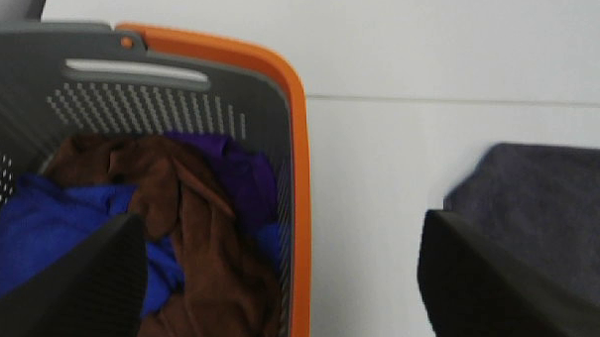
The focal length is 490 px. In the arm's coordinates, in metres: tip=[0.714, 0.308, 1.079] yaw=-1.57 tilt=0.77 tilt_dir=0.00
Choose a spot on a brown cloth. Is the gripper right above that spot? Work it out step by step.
Brown cloth: at (215, 330)
Where the gripper would land: (269, 304)
Error right in the picture ≈ -0.039 m
Error up in the picture ≈ -0.019 m
Picture right, in the arm's axes = (cos(yaw), sin(yaw)) = (cos(-1.57), sin(-1.57)) = (0.001, -1.000)
Picture up, in the arm's axes = (-sin(yaw), cos(yaw)) = (1.000, 0.001)
Move = error right × picture right + error up × picture up = -0.039 × (0.001, -1.000) + (-0.019) × (1.000, 0.001) = (-0.019, 0.039) m
New position = tip + move = (0.714, 0.308) + (-0.019, 0.039) = (0.695, 0.347) m
Distance to move = √((-0.019)² + 0.039²) = 0.043 m
Lined up (within 0.02 m)? 0.043 ≥ 0.02, so no
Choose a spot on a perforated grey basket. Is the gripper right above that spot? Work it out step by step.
Perforated grey basket: at (46, 82)
Where the gripper would land: (269, 304)
Error right in the picture ≈ -0.182 m
Error up in the picture ≈ 0.163 m
Picture right, in the arm's axes = (cos(yaw), sin(yaw)) = (cos(-1.57), sin(-1.57)) = (0.001, -1.000)
Picture up, in the arm's axes = (-sin(yaw), cos(yaw)) = (1.000, 0.001)
Move = error right × picture right + error up × picture up = -0.182 × (0.001, -1.000) + 0.163 × (1.000, 0.001) = (0.163, 0.182) m
New position = tip + move = (0.714, 0.308) + (0.163, 0.182) = (0.877, 0.490) m
Distance to move = √(0.163² + 0.182²) = 0.244 m
Lined up (within 0.02 m)? 0.244 ≥ 0.02, so no
